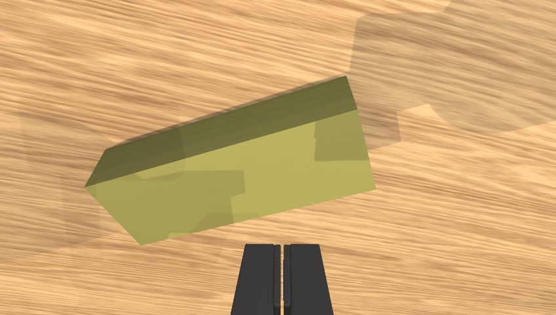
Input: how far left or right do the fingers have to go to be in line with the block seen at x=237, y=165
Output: 0.016 metres left
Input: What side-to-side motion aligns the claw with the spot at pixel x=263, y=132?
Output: 0.007 metres left
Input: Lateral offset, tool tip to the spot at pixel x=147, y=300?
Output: 0.087 metres left
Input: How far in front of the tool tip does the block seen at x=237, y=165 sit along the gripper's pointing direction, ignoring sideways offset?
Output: ~0.037 metres
